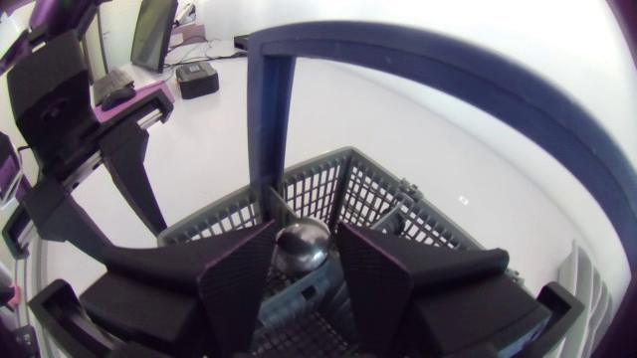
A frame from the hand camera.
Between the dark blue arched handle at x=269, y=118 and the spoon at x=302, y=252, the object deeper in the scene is the spoon.
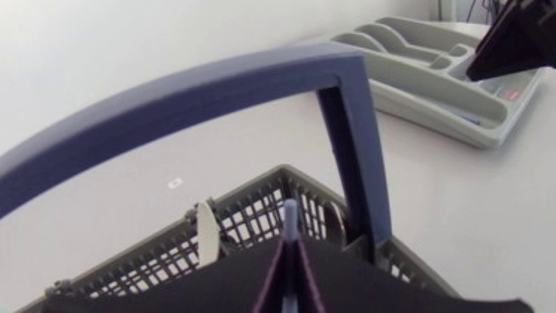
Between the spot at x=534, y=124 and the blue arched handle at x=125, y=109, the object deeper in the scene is the spot at x=534, y=124.
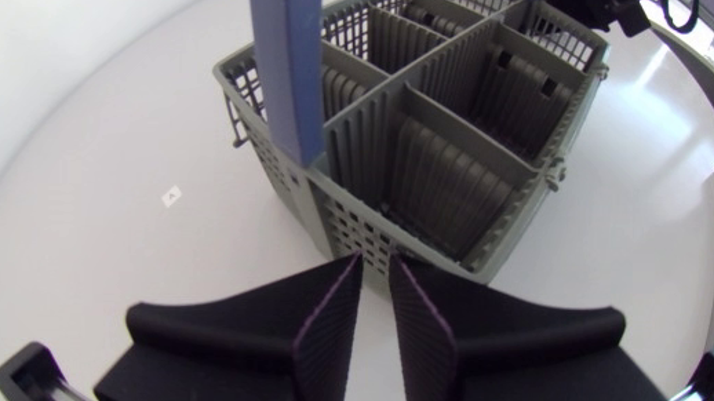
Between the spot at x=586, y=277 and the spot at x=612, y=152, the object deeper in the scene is the spot at x=612, y=152.
